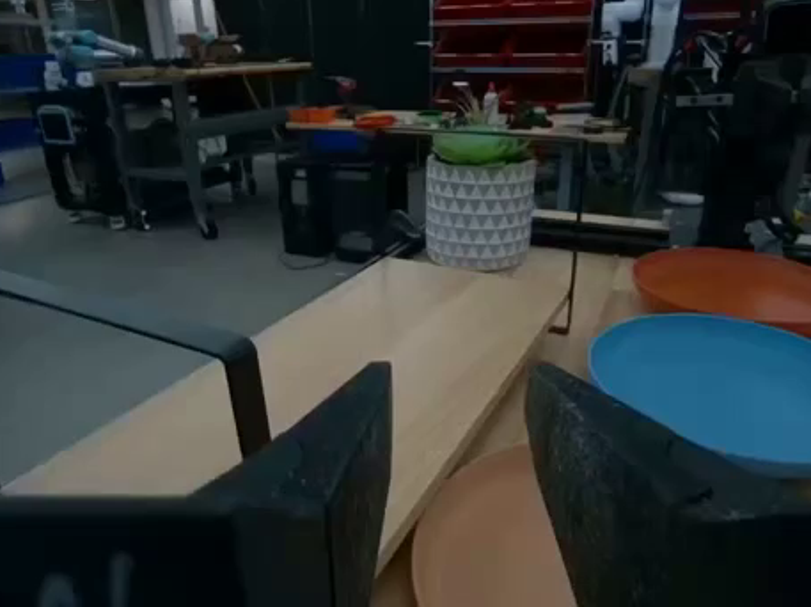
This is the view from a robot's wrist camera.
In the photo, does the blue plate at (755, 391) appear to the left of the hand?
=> no
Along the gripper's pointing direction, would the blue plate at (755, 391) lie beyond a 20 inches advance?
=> no
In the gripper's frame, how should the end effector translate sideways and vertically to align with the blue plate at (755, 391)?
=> right 9.5 inches, then down 6.3 inches
